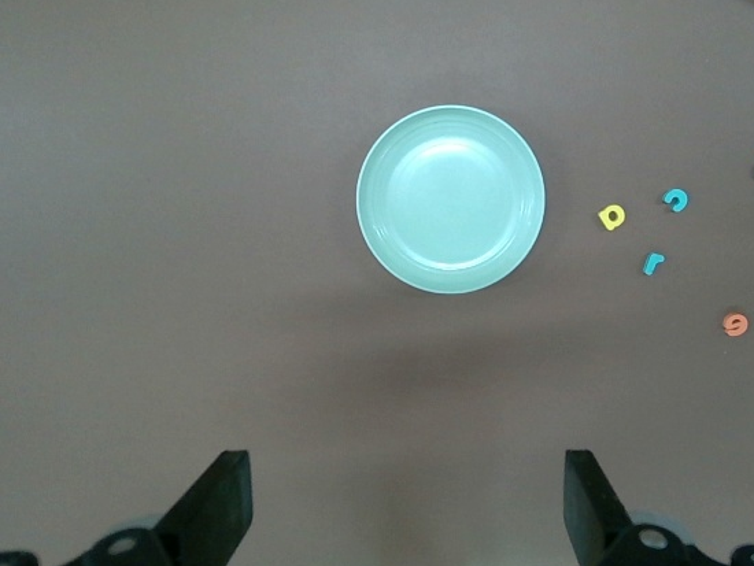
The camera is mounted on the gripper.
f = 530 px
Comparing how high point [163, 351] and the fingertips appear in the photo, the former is higher.
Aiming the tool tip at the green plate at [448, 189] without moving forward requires 1.6 centimeters to the right and 10.2 centimeters up.
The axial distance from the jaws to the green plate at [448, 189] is 42.0 centimeters.
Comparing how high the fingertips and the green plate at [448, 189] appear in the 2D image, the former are lower.
